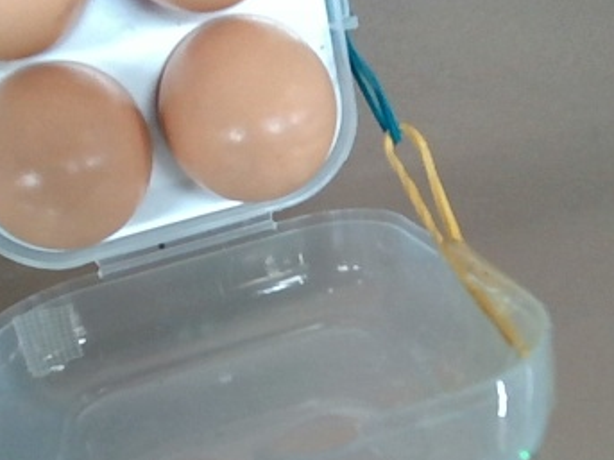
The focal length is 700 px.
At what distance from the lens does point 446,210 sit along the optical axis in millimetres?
236

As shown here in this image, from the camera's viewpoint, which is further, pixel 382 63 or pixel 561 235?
pixel 561 235

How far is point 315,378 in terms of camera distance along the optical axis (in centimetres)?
20.1

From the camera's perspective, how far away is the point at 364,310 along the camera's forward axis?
0.21m

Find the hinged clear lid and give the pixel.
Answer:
[246, 408]

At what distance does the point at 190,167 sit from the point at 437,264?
0.240 ft

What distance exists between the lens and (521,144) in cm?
24.1

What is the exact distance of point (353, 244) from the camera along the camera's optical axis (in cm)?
21.3

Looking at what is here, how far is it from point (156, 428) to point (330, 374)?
5.3 cm

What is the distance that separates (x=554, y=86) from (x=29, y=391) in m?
0.19

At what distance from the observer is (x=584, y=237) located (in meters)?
0.26

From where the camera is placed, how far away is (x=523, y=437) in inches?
4.99

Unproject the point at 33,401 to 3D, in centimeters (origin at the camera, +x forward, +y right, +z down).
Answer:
(19.1, -7.9, 4.9)

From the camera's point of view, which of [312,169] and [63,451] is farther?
[63,451]

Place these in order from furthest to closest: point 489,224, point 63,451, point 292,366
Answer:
point 489,224
point 292,366
point 63,451

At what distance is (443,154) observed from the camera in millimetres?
234

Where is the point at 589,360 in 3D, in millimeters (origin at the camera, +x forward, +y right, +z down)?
(281, 112, 52)

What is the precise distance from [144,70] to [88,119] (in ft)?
0.08
